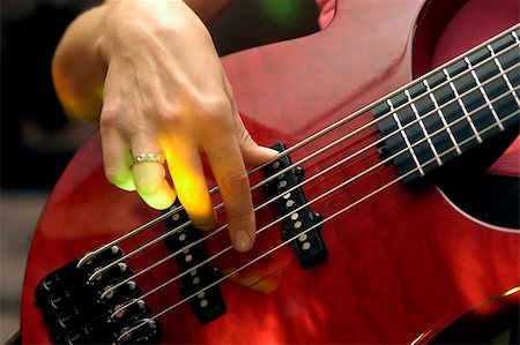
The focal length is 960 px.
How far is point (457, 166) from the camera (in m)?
0.692
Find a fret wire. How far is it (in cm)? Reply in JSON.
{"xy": [405, 136], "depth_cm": 68.4}
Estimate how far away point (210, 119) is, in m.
0.616
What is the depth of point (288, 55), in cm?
72.7
